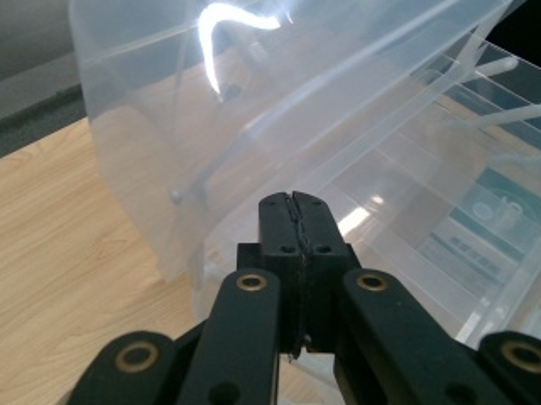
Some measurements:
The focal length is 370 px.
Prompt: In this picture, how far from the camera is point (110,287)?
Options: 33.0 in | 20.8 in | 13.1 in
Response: 13.1 in

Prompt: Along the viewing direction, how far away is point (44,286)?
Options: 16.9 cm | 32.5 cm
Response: 32.5 cm

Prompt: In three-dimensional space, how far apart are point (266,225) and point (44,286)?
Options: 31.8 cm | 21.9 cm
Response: 31.8 cm

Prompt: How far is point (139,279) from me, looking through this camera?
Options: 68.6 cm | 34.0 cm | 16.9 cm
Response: 34.0 cm

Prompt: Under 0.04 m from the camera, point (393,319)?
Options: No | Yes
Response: No

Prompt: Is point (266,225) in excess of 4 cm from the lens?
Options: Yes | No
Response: Yes

